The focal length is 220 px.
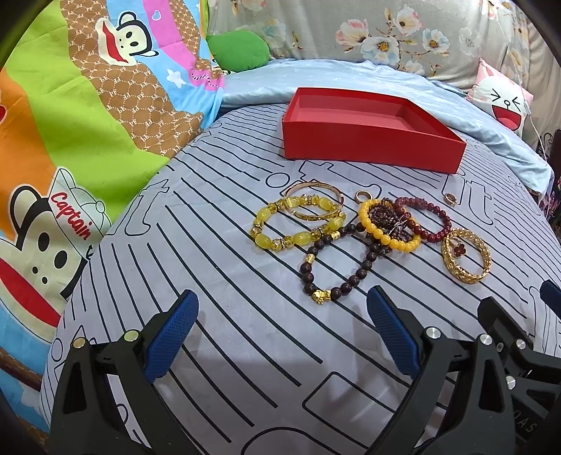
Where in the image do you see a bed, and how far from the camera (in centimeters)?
(245,350), 11.4 centimeters

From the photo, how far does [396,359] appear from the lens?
0.231 ft

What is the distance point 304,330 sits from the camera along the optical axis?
12.2cm

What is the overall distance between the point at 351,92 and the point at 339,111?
0.053 meters

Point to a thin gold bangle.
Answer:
(314,205)

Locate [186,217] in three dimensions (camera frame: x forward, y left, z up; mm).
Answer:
(197, 92, 10)

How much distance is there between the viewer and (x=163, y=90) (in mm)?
337

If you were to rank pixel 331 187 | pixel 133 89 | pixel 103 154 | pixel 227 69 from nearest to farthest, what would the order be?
pixel 331 187
pixel 103 154
pixel 133 89
pixel 227 69

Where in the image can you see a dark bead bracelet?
(337,266)

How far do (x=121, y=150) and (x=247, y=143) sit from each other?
21.2 cm

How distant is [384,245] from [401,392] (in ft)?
0.348

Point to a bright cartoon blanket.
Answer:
(88,123)

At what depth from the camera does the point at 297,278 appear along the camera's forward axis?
0.487 feet

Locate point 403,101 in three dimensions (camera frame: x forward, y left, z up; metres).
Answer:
(0.347, -0.260, 0.269)

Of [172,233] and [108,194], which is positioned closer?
[172,233]

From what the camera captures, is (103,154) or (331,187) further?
(103,154)

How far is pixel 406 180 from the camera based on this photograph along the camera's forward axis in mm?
215

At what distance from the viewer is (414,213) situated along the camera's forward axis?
0.182m

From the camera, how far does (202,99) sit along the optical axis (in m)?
0.423

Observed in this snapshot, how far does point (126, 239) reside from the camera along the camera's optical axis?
0.596 feet

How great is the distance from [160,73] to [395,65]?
1178 millimetres

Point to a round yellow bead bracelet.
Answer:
[386,231]

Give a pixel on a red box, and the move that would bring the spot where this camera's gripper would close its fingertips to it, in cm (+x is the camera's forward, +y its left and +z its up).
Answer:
(368, 147), offset (9.5, -10.3, 12.9)
